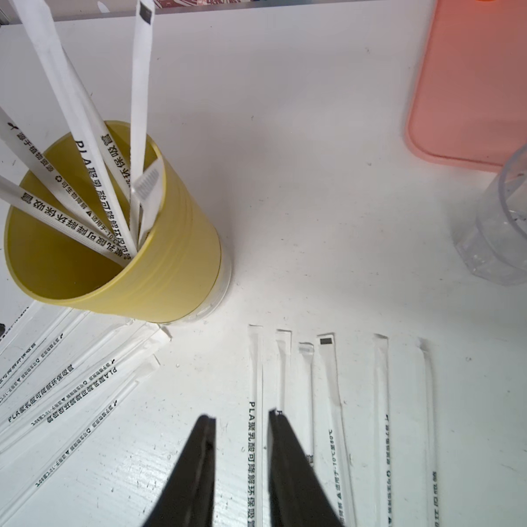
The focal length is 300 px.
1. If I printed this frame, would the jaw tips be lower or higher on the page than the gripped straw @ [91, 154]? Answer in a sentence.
In the frame, the jaw tips appear lower than the gripped straw @ [91, 154].
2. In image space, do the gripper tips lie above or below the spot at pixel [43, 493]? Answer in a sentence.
In the picture, the gripper tips are above the spot at pixel [43, 493].
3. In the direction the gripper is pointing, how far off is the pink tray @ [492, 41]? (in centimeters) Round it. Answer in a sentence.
The pink tray @ [492, 41] lies ahead of the gripper tips, along the gripper axis, by 31 centimeters.
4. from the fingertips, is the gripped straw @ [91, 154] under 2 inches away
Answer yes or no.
No
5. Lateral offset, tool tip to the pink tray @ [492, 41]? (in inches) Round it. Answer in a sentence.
For the fingers to line up with the pink tray @ [492, 41], the hand should shift 10 inches right.
